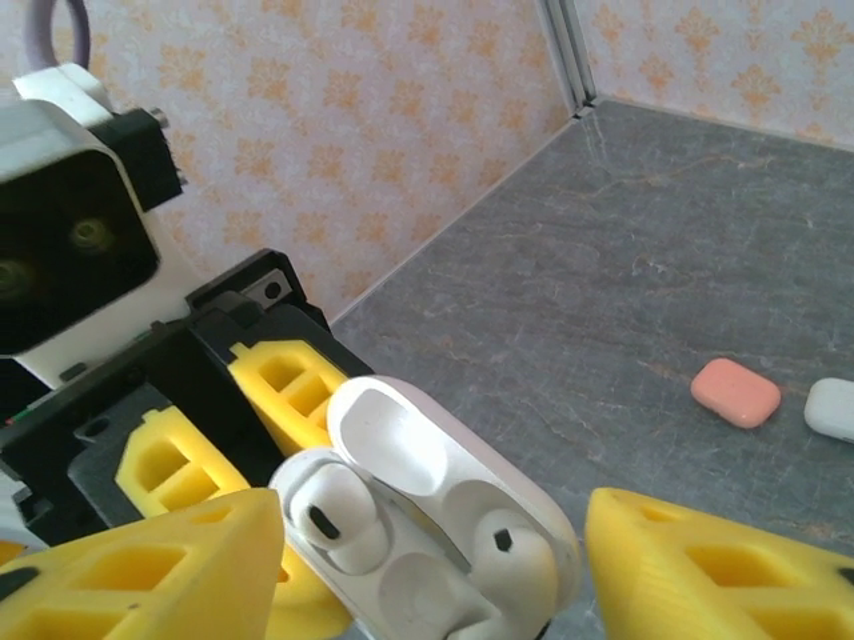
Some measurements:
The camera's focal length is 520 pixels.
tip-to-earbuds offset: left: 1.9 cm, down: 0.4 cm, forward: 0.3 cm
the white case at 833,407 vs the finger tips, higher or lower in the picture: higher
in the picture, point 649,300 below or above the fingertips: above
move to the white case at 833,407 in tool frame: right: 28.7 cm, down: 14.9 cm, forward: 23.6 cm
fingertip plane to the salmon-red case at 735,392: 27.2 cm
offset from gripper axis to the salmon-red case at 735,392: right: 23.9 cm, down: 16.1 cm
